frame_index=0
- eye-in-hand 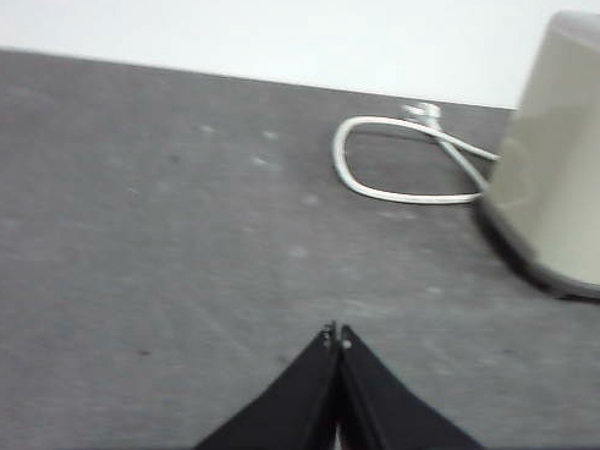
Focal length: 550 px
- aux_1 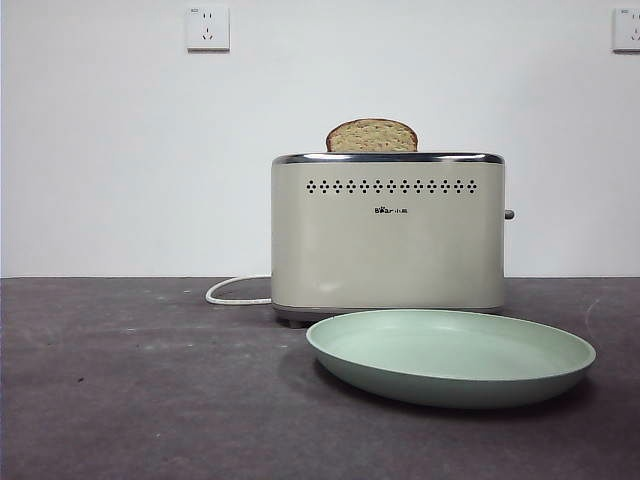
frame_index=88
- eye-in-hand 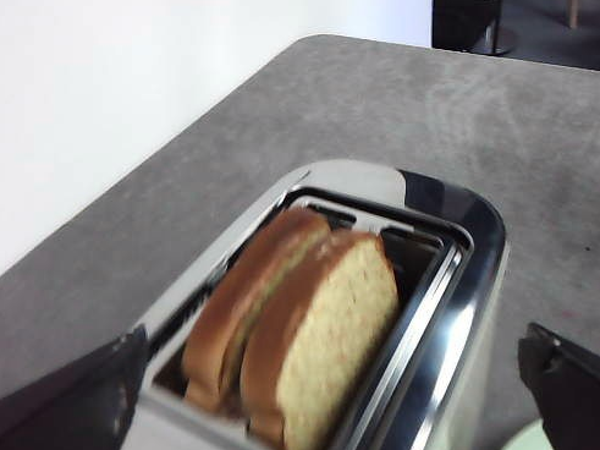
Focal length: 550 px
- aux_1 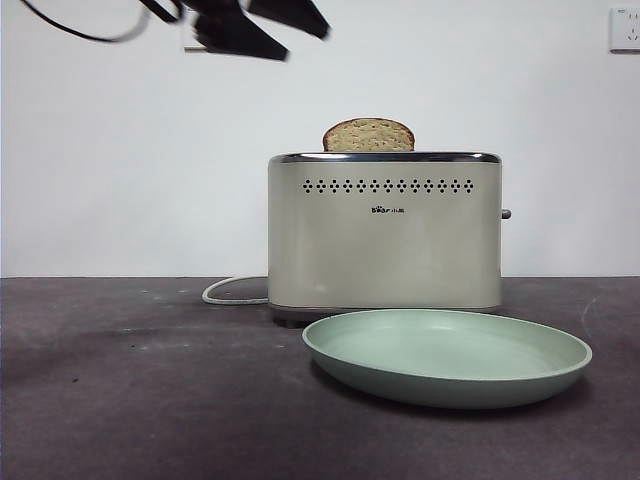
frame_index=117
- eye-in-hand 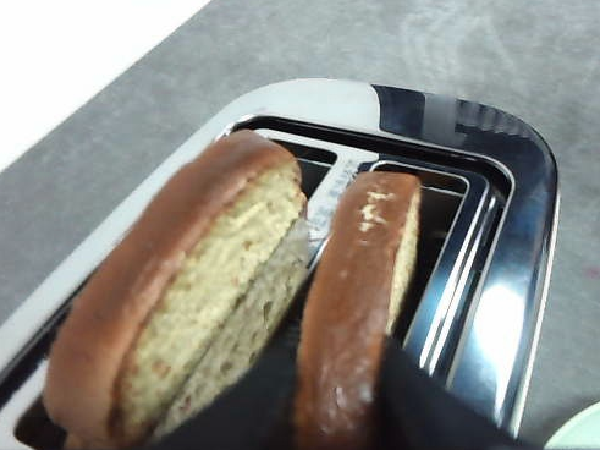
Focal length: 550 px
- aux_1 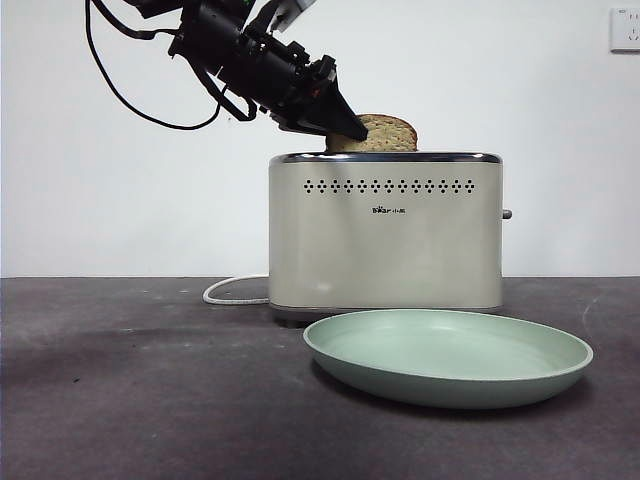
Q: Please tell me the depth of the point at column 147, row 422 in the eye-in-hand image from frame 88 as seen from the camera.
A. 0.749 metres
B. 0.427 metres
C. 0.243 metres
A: C.
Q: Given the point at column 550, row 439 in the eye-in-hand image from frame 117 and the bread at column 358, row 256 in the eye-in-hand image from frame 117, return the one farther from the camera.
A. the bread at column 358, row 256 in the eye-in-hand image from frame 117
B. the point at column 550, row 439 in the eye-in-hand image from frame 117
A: B.
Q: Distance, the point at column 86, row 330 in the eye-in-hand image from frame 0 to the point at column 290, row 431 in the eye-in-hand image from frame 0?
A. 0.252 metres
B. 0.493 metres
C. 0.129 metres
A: A.
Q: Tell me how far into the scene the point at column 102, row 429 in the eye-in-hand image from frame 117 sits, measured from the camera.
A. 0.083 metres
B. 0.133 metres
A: B.
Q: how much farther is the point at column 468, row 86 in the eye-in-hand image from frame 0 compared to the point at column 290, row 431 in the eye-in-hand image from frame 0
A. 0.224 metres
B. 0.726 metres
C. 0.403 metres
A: B.
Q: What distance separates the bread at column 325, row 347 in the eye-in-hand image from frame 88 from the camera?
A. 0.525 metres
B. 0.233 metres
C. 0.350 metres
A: B.
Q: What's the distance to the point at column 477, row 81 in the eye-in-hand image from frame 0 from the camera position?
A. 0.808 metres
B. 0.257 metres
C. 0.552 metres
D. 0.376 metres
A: A.
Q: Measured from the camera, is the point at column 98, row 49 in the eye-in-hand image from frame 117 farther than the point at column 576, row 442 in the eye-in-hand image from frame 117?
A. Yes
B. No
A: A.
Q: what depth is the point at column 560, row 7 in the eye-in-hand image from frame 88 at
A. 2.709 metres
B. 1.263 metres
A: A.
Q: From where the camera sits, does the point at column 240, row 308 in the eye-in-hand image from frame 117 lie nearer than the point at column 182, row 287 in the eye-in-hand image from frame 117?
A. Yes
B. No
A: B.
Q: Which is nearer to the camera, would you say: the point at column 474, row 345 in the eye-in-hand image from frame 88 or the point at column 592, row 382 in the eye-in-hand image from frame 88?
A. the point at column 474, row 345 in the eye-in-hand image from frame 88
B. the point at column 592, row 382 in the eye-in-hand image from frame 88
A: B.
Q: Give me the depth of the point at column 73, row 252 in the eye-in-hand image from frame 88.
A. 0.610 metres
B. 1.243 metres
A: A.
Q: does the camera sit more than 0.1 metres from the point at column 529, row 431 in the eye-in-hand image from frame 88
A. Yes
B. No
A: A.
